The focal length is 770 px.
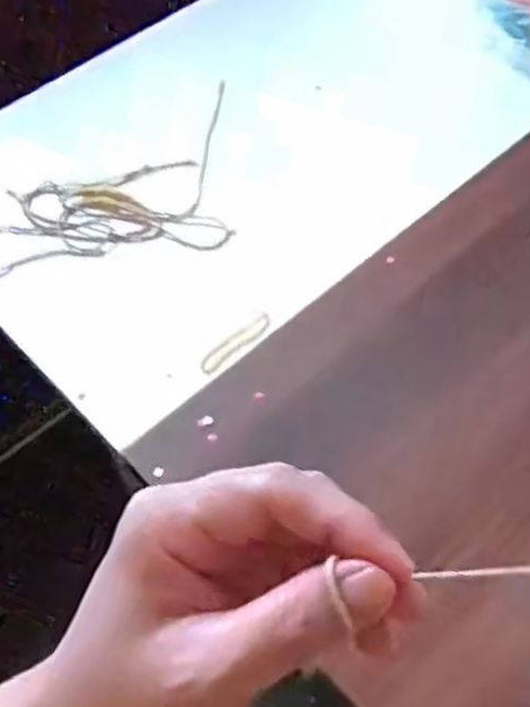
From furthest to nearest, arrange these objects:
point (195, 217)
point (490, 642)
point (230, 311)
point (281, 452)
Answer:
1. point (195, 217)
2. point (230, 311)
3. point (281, 452)
4. point (490, 642)

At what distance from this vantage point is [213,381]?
1.487 ft

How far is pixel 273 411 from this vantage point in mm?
440

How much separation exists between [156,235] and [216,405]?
5.32 inches

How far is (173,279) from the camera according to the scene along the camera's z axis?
0.489 metres

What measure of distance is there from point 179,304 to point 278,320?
6.2 cm

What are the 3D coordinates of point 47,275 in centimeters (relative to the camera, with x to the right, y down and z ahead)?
(-13.6, -4.8, 49.0)

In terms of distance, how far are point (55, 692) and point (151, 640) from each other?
0.038 meters

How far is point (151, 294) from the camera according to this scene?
1.590 ft

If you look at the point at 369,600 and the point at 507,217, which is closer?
the point at 369,600

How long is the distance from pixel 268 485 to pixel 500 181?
0.395m

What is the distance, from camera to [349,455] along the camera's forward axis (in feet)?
1.383

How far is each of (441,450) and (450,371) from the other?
5.2cm

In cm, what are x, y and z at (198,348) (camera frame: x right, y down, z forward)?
(-4.0, -0.2, 46.3)

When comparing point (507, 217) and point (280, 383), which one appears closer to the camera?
point (280, 383)

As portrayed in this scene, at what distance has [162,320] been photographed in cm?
47.4

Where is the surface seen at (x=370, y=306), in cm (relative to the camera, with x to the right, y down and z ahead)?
(6.5, -2.9, 47.7)

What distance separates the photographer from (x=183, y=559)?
0.700 ft

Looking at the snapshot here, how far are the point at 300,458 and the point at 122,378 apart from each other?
11.5 centimetres

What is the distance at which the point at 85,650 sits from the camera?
218 millimetres

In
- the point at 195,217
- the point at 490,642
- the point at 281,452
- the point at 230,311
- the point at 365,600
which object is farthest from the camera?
the point at 195,217

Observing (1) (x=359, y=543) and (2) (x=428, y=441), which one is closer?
(1) (x=359, y=543)

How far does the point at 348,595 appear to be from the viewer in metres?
0.200
